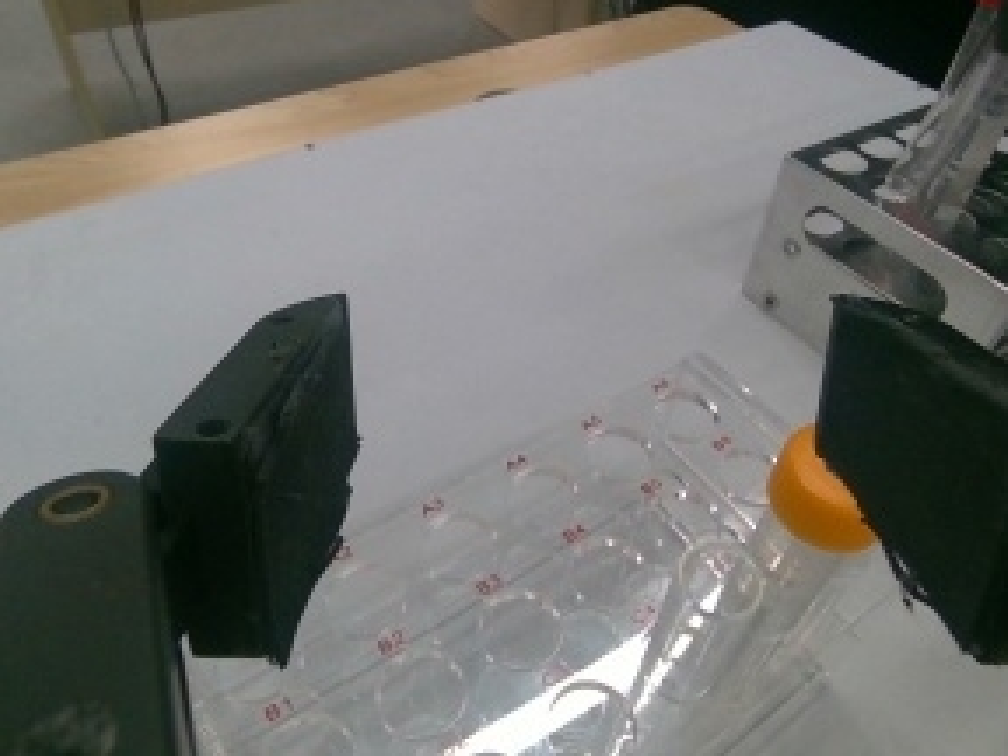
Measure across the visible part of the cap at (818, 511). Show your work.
True size ≈ 1.9 cm
Opposite edges: (783, 451), (841, 551)
Size in pixels = sqrt((841 - 783)^2 + (551 - 451)^2) = 116 px
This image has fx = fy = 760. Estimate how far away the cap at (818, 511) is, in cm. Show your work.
Depth = focal length * true size / size in pixels = 760 * 1.9 / 116 = 12.4 cm
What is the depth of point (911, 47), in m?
1.03
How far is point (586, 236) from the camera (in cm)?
38.1
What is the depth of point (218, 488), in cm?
7.0
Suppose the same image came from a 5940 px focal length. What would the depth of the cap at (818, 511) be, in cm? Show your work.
Depth = focal length * true size / size in pixels = 5940 * 1.9 / 116 = 97.3 cm
